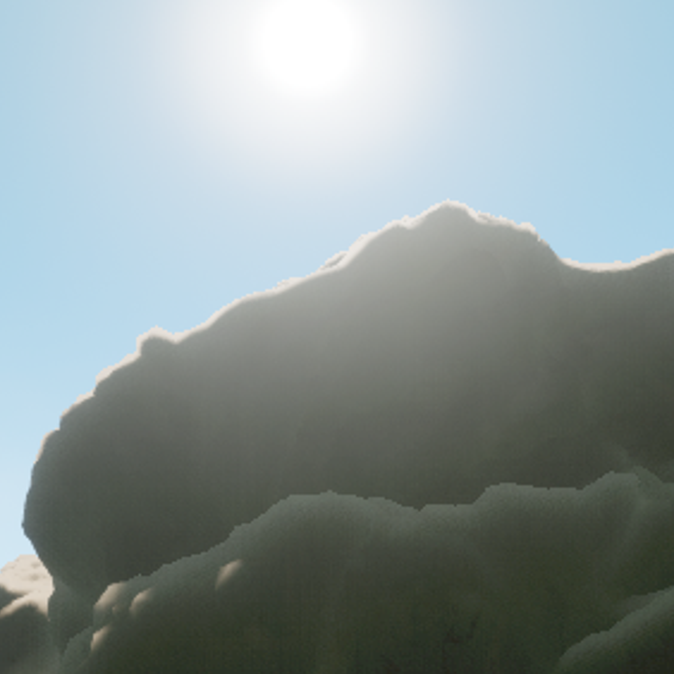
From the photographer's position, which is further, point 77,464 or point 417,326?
point 77,464

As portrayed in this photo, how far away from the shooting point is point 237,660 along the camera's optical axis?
21.6 meters

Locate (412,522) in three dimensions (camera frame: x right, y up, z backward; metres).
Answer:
(2.30, -5.68, -23.40)

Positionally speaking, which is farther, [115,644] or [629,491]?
[629,491]

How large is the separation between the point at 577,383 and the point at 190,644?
101 ft

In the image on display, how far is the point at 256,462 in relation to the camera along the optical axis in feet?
140

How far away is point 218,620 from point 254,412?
22569 mm

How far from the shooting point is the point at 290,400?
41840mm

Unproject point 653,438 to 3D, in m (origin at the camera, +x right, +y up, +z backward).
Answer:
(19.61, -6.38, -47.05)

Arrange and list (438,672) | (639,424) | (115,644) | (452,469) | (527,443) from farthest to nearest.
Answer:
(639,424) → (527,443) → (452,469) → (115,644) → (438,672)

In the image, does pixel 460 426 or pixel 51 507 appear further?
pixel 51 507

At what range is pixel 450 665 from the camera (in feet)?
66.8

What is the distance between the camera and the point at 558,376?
147ft

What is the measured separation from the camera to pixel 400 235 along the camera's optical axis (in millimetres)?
46430

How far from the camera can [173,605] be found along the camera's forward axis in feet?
71.7

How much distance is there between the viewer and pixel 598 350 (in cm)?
4798

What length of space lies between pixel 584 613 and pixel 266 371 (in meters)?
22.9

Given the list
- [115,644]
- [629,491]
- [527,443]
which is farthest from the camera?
[527,443]

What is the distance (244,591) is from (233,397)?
2374cm

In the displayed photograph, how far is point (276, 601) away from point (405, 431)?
64.4 feet

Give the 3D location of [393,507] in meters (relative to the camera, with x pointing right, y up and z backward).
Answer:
(2.05, -6.26, -27.91)

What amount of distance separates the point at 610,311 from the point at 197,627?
3589 cm

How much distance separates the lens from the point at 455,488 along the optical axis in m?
39.3
